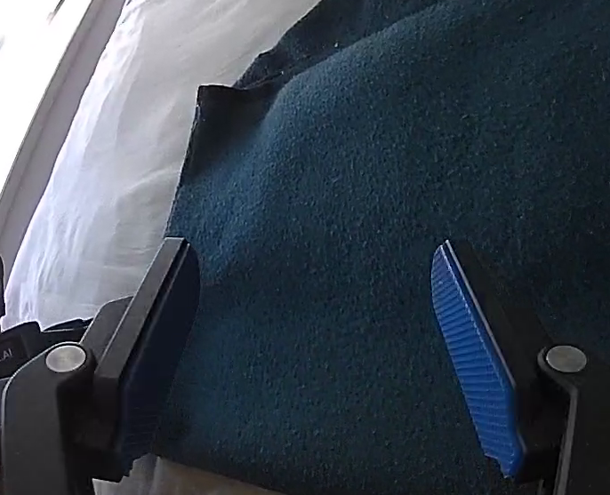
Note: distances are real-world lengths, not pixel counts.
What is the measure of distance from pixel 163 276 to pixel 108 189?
16.13 inches

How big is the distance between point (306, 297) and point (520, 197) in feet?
0.339

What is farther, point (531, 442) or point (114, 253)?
point (114, 253)

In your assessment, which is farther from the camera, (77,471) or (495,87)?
(495,87)

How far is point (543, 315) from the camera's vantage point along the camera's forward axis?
157 mm

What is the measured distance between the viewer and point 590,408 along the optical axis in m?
0.070

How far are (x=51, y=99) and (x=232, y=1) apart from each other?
118.6cm

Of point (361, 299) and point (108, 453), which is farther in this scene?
point (361, 299)

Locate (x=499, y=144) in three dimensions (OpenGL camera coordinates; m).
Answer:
(0.071, 0.035, -0.189)

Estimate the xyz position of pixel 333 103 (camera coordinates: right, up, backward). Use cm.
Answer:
(1.4, 7.1, -26.6)

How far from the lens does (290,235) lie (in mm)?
260

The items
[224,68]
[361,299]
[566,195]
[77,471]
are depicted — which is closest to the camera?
[77,471]

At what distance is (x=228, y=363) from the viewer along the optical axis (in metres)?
0.265

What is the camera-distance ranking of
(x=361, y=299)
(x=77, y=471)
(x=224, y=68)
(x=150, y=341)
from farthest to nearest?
(x=224, y=68) → (x=361, y=299) → (x=150, y=341) → (x=77, y=471)

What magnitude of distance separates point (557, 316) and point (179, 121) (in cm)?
34.8

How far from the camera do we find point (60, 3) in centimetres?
225.1

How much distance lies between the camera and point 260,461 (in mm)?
223

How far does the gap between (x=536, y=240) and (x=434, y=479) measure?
0.085m

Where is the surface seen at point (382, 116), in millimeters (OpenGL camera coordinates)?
(35, 58, -239)

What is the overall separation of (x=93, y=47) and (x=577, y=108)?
5.265ft

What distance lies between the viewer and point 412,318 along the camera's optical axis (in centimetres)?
19.6

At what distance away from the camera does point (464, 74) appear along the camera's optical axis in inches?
8.30

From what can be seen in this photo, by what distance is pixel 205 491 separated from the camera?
25.3 centimetres
